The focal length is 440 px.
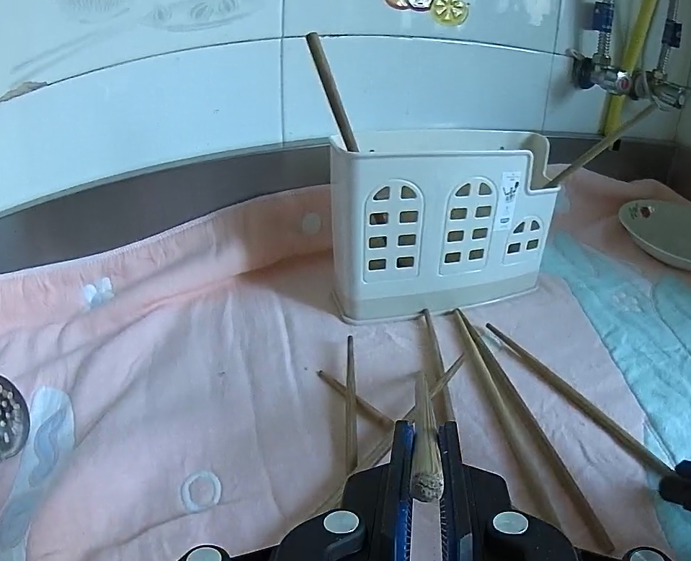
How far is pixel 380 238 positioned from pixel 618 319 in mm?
239

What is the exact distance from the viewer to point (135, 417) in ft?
0.91

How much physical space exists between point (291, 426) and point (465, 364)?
0.450 ft

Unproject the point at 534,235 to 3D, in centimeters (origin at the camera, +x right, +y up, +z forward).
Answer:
(16.5, 4.3, 36.5)

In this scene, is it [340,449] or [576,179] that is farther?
[576,179]

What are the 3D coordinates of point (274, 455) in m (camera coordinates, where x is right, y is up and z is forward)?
(-0.046, -0.105, 0.255)

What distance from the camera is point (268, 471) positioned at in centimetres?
24.5

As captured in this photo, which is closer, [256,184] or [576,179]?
[256,184]

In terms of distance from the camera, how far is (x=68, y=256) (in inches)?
15.17

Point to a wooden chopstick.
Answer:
(424, 434)

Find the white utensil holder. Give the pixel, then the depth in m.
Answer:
(444,232), 0.335 m

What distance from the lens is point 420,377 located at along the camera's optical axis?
0.941ft

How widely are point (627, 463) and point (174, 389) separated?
0.32 metres

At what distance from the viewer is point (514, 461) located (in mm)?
239

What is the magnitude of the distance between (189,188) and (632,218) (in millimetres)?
552

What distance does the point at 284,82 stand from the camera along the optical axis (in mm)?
405

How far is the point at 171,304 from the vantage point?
15.28 inches

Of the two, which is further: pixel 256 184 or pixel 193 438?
pixel 256 184

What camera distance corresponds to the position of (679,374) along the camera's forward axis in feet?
0.94
